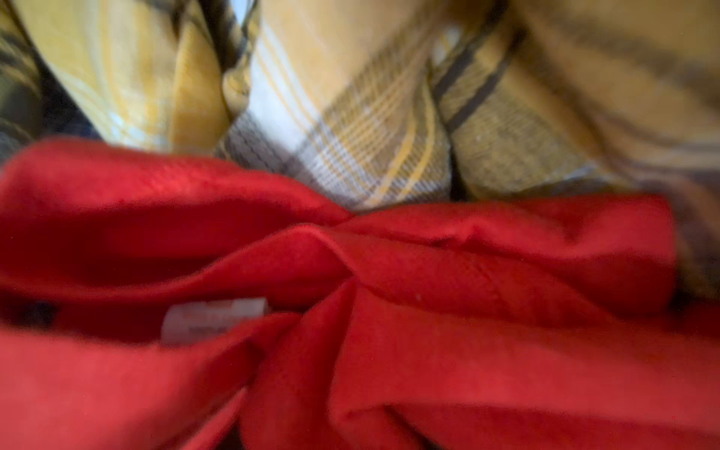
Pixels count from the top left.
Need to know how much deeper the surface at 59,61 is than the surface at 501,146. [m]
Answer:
0.026 metres
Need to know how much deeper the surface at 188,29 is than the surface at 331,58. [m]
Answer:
0.024 metres
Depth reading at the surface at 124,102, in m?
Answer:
0.075 metres
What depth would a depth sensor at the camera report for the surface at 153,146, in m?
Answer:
0.076 metres
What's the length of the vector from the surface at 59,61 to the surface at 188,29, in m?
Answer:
0.050 metres
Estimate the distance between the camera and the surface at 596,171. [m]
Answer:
0.051 metres
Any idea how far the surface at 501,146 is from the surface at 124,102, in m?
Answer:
0.103 metres
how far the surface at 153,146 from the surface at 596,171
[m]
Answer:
0.112 metres
